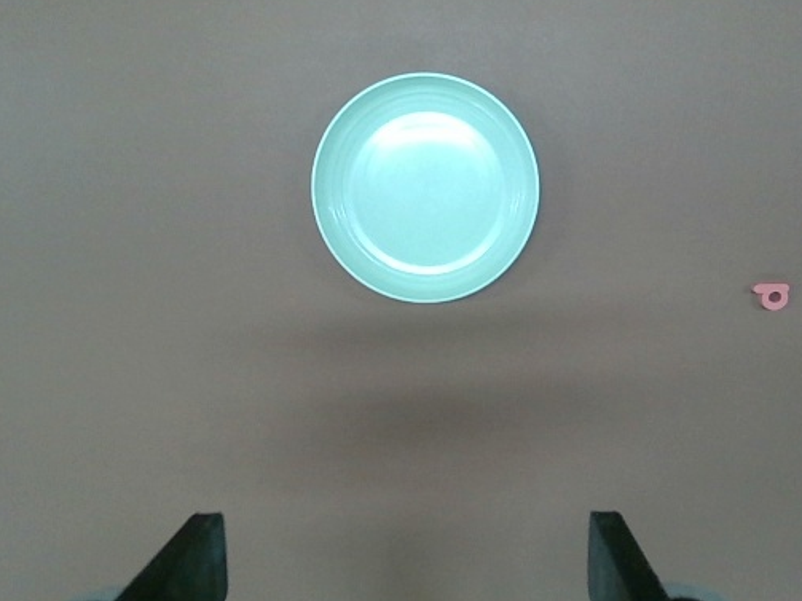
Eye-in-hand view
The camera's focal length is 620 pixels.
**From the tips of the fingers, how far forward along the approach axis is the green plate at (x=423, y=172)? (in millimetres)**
Around 400 mm forward.

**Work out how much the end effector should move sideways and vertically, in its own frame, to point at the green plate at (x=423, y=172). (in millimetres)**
Shift 13 mm left and 134 mm up.

